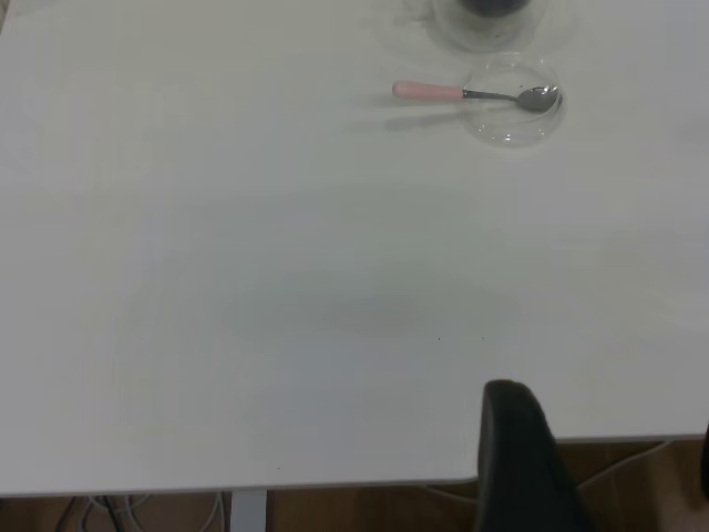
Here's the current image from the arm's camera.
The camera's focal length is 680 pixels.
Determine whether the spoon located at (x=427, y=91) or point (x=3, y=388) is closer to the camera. point (x=3, y=388)
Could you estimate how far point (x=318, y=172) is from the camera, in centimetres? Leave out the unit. 55.2
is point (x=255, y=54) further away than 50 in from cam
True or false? false
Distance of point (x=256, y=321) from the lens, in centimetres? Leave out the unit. 49.6
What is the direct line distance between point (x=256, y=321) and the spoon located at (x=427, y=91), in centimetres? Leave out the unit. 23.0
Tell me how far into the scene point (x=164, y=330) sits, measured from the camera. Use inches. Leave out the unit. 19.4
